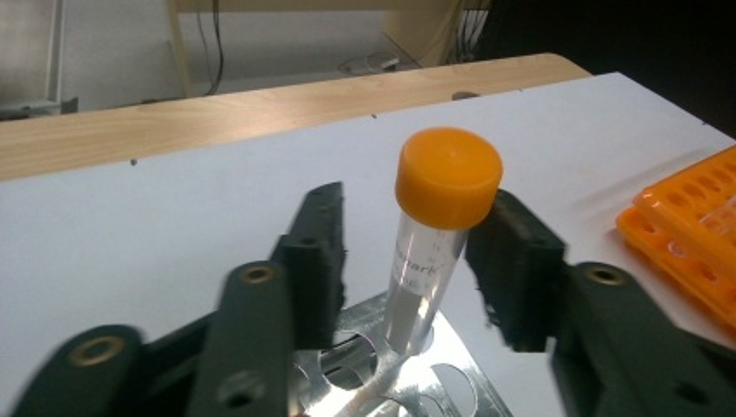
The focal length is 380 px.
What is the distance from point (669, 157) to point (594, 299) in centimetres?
42.6

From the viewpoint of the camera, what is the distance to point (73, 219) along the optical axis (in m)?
0.224

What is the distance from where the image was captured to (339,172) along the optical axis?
0.290 meters

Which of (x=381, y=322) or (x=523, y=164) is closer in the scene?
(x=381, y=322)

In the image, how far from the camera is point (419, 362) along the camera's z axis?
0.401ft

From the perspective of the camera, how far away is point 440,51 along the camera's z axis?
1.746 m

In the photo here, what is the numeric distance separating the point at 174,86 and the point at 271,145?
1481mm

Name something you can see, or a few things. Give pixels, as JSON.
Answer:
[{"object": "orange cap", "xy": [450, 174]}]

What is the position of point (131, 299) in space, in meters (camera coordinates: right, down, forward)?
(-0.124, 0.048, 0.196)

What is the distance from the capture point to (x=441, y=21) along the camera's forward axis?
168.3 cm

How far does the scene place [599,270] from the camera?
0.072 metres

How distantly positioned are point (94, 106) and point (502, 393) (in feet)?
5.369

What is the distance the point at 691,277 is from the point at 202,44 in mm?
1702

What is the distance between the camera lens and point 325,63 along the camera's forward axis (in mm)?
1798

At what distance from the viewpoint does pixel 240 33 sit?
1865 mm

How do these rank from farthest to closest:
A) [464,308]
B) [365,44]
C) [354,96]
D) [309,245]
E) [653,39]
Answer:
[365,44] → [653,39] → [354,96] → [464,308] → [309,245]

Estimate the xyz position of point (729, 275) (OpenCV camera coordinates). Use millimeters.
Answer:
(215, 40, 222)

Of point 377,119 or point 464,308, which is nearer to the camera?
point 464,308
